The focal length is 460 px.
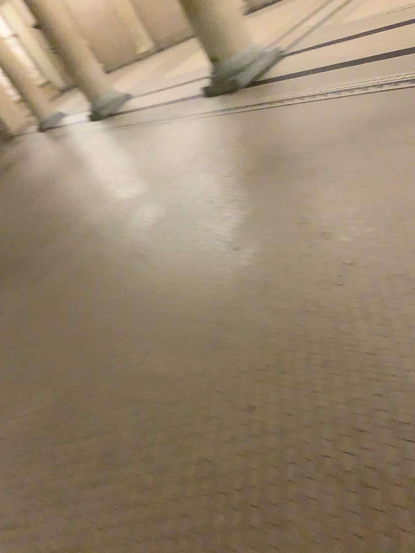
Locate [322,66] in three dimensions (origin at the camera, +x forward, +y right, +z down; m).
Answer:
(4.43, 1.12, -1.97)

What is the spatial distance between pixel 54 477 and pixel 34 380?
31.4 inches

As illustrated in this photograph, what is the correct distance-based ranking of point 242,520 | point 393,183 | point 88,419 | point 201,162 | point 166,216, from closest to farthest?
1. point 242,520
2. point 88,419
3. point 393,183
4. point 166,216
5. point 201,162

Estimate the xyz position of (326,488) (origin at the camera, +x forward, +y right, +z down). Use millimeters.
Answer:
(1242, 325, 588)

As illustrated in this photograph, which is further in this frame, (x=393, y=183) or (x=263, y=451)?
(x=393, y=183)

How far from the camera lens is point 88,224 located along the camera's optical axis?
4355 millimetres

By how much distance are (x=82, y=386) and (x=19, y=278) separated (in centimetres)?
222

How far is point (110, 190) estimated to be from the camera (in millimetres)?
4934

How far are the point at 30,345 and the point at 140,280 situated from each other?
2.70 feet

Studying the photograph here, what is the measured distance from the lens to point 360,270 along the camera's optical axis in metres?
1.86

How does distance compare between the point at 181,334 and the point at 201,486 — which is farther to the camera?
the point at 181,334

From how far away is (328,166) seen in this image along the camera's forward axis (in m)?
2.72

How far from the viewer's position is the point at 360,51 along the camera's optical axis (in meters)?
4.19

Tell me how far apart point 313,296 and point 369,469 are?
0.79 m

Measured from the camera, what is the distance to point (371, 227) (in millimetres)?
2051

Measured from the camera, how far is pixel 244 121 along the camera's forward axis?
4422mm

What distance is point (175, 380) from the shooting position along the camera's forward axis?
1923 millimetres

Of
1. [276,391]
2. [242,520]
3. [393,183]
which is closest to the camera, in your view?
[242,520]

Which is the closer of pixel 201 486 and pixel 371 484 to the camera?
pixel 371 484

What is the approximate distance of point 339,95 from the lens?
11.8 feet

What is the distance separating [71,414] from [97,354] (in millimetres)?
375

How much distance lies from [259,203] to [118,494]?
1.83 meters

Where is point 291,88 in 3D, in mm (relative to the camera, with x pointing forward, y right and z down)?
(4453, 829, -1765)
